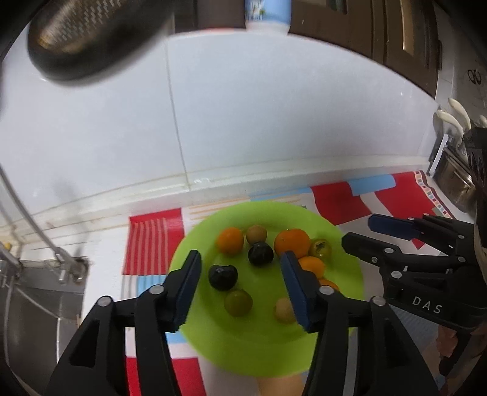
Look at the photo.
> Is a finger opening of 1 centimetre wide enough for the dark fruit at <222, 277>? Reply YES or NO.
NO
> Hey, how would you shift the dark fruit at <222, 277> so it ends up where the orange at <295, 239> is? Use the camera's left/right, up/down and forward/back. Give it in centimeters.
right: 7.6 centimetres; up: 3.4 centimetres; forward: 1.8 centimetres
